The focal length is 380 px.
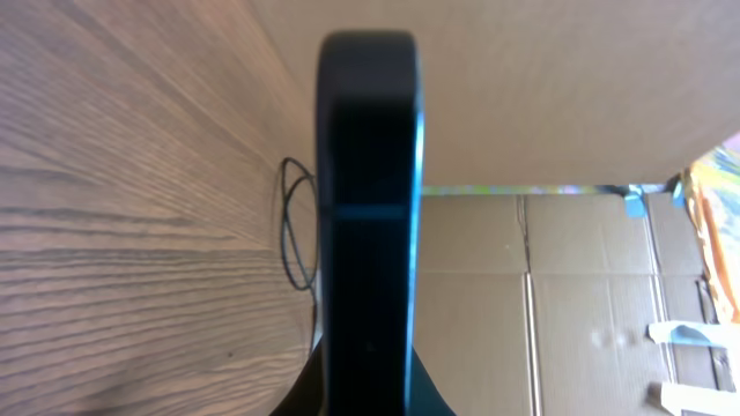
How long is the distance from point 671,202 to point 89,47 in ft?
3.895

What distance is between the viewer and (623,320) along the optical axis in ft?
2.962

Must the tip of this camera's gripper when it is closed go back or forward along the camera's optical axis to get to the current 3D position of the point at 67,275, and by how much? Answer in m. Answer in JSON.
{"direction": "forward", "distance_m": 0.102}

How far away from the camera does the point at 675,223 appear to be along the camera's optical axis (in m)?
0.936

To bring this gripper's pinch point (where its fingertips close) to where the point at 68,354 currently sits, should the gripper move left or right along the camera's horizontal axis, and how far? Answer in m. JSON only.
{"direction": "left", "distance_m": 0.160}

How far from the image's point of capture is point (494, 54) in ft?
1.649

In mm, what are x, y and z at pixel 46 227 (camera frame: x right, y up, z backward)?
(-163, -9, -187)

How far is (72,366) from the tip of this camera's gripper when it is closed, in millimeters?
196

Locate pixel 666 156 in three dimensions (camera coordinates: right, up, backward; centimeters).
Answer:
(62.5, 11.1, -78.6)

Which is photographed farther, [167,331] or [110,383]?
[167,331]

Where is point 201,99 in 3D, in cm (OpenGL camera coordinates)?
(-14.6, 9.4, -32.2)

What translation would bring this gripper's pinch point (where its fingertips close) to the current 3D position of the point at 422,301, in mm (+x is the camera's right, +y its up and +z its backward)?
(138, -211, -902)

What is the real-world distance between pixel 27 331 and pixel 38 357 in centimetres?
1.5

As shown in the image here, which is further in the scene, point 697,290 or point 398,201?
point 697,290

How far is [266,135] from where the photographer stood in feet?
1.485

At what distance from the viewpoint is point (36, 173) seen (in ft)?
0.599

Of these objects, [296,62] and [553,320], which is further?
[553,320]

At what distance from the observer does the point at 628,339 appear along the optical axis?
89.2 cm

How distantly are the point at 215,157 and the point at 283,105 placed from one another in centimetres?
19.1

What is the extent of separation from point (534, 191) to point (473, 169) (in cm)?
23.4

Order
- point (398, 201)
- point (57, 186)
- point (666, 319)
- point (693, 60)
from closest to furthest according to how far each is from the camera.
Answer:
point (398, 201) → point (57, 186) → point (693, 60) → point (666, 319)

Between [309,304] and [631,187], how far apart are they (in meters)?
0.893

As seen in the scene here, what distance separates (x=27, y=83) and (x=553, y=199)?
1.049 metres

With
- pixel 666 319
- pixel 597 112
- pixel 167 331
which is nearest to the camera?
pixel 167 331

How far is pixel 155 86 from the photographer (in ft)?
0.870

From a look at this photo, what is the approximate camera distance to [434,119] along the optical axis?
67.4cm

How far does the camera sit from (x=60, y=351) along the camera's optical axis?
0.634 ft
